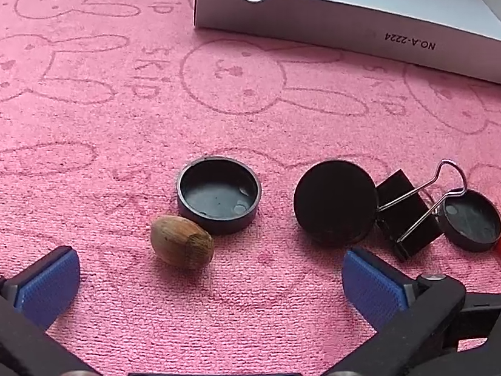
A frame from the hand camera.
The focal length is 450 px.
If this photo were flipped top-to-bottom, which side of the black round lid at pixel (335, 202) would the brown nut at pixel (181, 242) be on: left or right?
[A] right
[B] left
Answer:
[B]
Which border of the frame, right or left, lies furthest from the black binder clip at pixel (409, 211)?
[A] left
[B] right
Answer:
[A]
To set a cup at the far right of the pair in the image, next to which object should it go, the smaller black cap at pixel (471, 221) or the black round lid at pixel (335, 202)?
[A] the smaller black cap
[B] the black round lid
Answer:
[A]
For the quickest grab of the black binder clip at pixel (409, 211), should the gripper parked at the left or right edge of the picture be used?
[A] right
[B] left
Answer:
[A]
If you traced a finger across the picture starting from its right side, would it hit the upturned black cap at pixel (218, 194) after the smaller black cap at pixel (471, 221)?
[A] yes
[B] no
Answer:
[A]
